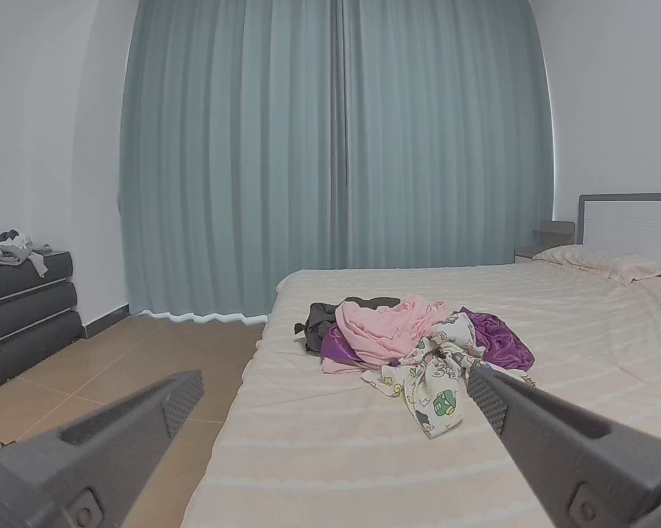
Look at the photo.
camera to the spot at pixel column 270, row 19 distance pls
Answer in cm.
152.4cm or so.
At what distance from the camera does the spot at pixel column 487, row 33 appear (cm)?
About 157.6cm.
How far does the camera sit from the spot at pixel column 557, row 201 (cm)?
Close to 182.3cm.
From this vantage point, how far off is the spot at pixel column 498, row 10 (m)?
1.530m from the camera.
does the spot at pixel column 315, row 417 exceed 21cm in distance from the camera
yep
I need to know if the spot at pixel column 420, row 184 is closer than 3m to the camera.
yep
